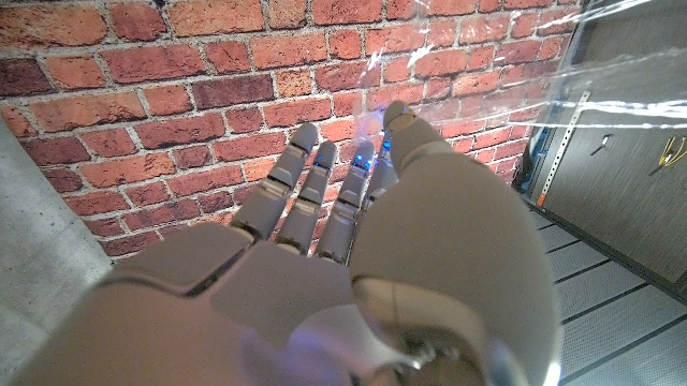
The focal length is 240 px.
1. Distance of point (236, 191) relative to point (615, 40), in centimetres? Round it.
The distance of point (615, 40) from point (236, 191) is about 226 centimetres.
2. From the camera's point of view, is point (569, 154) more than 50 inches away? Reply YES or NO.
YES.
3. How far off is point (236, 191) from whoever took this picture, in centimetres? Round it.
Along the camera's viewing axis, point (236, 191) is 70 centimetres out.
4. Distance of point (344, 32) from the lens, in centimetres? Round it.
The distance between the lens and point (344, 32) is 59 centimetres.
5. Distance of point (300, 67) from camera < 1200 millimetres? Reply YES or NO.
YES.
